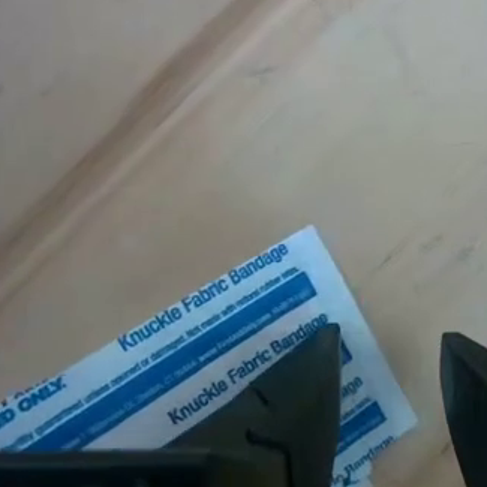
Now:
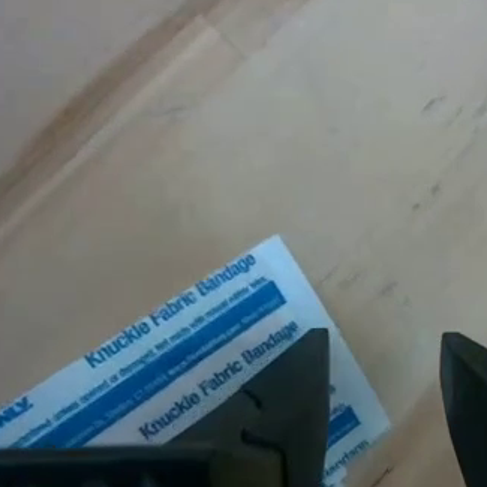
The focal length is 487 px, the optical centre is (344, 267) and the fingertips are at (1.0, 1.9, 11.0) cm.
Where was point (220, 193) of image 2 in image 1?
[287, 166]
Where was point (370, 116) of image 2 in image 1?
[450, 81]
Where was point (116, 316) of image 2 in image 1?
[155, 300]
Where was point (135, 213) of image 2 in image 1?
[204, 186]
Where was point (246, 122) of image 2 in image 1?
[327, 86]
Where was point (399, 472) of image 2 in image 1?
[426, 468]
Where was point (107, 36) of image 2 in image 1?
[204, 0]
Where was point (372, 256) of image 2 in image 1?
[432, 231]
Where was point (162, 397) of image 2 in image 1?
[192, 383]
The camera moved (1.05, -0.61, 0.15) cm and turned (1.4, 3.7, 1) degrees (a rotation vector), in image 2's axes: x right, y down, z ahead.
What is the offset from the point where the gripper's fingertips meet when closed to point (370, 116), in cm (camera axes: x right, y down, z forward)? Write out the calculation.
Match in image 1: (450, 81)
Lens distortion: small
With the camera's turn undone = (450, 81) rotated by (-1.4, -3.7, -1) degrees = (414, 95)
Shift in x = 414 - 370 = 44 px
Pixels from centre = 414 - 344 = 70 px
Depth = (focal length * move right - pixels from centre * move ahead) / shift = (487 * 1.05 - 70 * 0.15) / 44 = (511.35 - 10.5) / 44 = 500.85 / 44 = 11.4 cm
Right of the camera = (x - centre x) * depth / focal length = (370 - 344) * 11.4 / 487 = 0.6 cm
Down from the camera = (y - centre y) * depth / focal length = (116 - 267) * 11.4 / 487 = -3.5 cm
From the fingertips = (right, down, depth) - fingertips = (0.6, -3.5, 11.4) - (1.0, 1.9, 11.0) = (-0.4, -5.4, 0.4) cm
Between the fingers? no
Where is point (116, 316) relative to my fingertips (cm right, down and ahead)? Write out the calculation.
Match in image 1: (155, 300)
Lens distortion: small
With the camera's turn undone = (155, 300) rotated by (-1.4, -3.7, -1) degrees = (118, 317)
Shift in x = 118 - 116 = 2 px, too small to triangulate
Depth: about 9.6 cm
Right of the camera = (x - centre x) * depth / focal length = (116 - 344) * 9.6 / 487 = -4.5 cm
Down from the camera = (y - centre y) * depth / focal length = (316 - 267) * 9.6 / 487 = 1.0 cm
From the fingertips = (right, down, depth) - fingertips = (-4.5, 1.0, 9.6) - (1.0, 1.9, 11.0) = (-5.5, -0.9, -1.4) cm
Between the fingers? no
